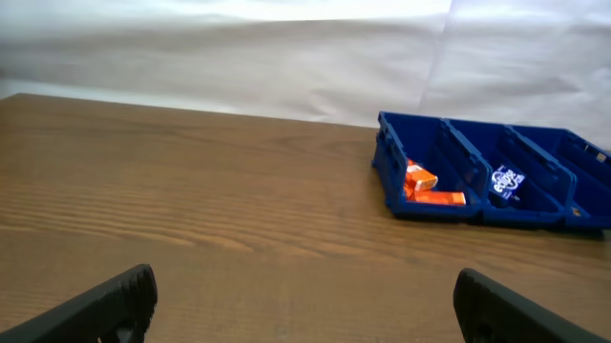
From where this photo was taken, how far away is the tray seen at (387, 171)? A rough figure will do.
41 cm

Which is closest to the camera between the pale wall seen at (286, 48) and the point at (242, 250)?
The point at (242, 250)

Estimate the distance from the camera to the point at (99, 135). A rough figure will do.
49 cm

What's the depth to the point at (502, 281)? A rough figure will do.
31 cm

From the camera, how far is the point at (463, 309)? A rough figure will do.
9 cm

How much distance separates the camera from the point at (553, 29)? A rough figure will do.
50 cm

